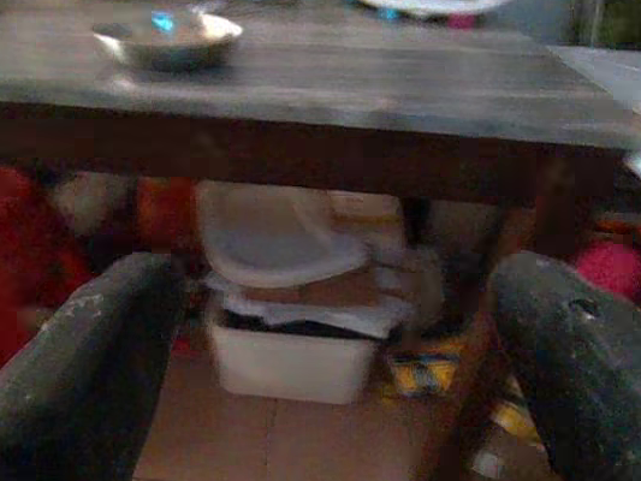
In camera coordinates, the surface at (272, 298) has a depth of 0.856 meters.
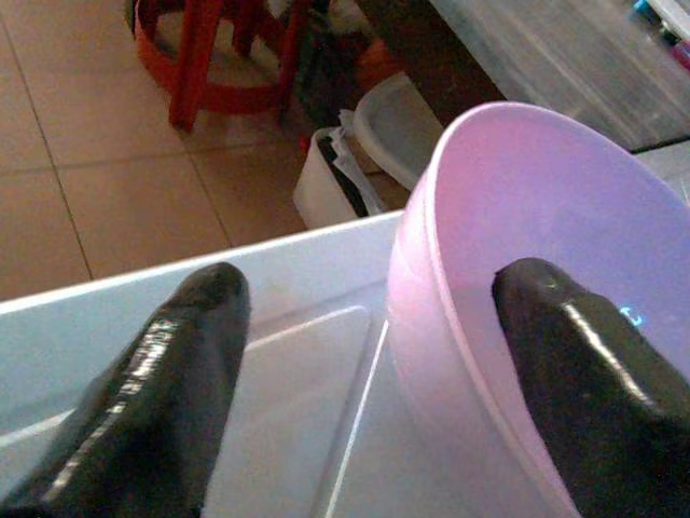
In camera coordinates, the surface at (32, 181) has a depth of 0.854 meters.
